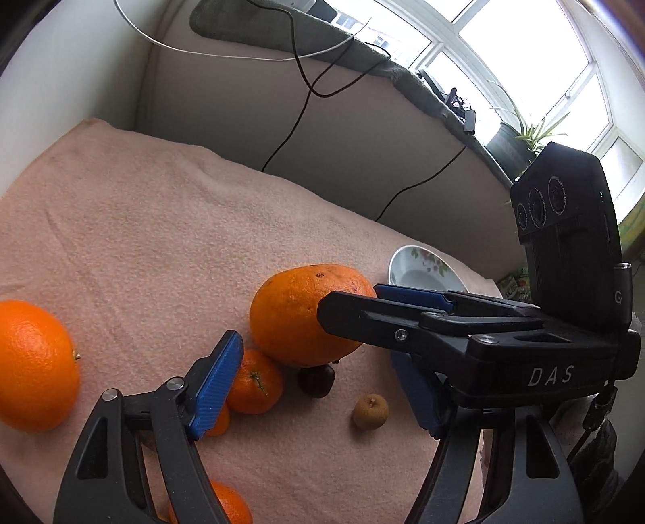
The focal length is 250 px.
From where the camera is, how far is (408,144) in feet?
1.200

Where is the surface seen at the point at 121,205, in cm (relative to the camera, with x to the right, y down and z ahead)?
(-15.5, -4.9, 14.5)

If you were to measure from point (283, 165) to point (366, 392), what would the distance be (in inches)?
14.08

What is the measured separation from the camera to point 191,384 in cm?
7.3

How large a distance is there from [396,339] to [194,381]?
0.240 feet

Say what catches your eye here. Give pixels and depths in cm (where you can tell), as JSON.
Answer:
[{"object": "small brown fruit", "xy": [371, 411], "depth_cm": 14.5}, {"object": "small mandarin", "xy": [254, 381], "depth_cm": 11.4}, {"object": "flowered plate", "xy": [423, 270], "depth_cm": 28.1}, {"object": "smooth round orange", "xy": [34, 363]}, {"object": "dark round fruit", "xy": [317, 379], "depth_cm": 14.2}]

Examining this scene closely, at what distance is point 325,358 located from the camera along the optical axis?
121 mm

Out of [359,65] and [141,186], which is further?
[359,65]

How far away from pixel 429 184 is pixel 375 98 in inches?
8.11

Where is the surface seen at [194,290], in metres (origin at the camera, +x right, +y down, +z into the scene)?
(-0.082, 0.015, 0.150)

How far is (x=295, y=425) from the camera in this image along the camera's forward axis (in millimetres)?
134

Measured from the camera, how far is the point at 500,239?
23.04 inches

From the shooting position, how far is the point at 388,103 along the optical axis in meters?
0.310

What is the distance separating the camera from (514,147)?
16.20 inches

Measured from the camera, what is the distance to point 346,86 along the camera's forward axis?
0.892 feet

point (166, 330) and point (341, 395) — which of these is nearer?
point (166, 330)

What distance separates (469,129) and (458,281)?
0.915 feet

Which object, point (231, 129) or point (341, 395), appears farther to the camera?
point (231, 129)
